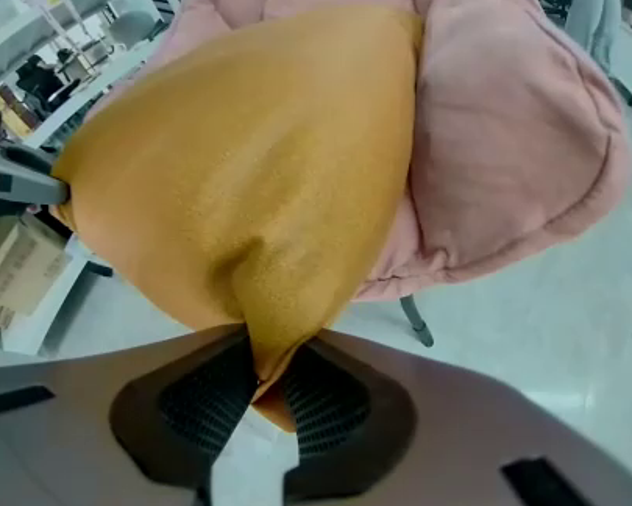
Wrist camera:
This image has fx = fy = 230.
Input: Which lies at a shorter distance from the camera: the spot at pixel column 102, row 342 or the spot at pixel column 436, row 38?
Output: The spot at pixel column 436, row 38
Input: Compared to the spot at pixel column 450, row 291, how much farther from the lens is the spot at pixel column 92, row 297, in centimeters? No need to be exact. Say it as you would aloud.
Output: Twenty-two centimetres
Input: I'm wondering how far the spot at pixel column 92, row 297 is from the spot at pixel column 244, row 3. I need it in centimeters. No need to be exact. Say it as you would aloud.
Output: One hundred twenty-nine centimetres
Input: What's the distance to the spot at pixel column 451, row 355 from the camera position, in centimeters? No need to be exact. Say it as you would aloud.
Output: Fifty-two centimetres
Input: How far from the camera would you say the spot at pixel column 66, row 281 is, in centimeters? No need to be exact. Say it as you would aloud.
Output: Sixty-six centimetres
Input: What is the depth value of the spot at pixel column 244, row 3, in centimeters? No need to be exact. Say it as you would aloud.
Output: Thirty-three centimetres
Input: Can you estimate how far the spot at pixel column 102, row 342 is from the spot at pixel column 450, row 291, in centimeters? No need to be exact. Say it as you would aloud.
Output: One hundred twenty-one centimetres
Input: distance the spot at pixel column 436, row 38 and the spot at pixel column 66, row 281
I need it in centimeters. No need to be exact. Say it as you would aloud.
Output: One hundred twenty-nine centimetres
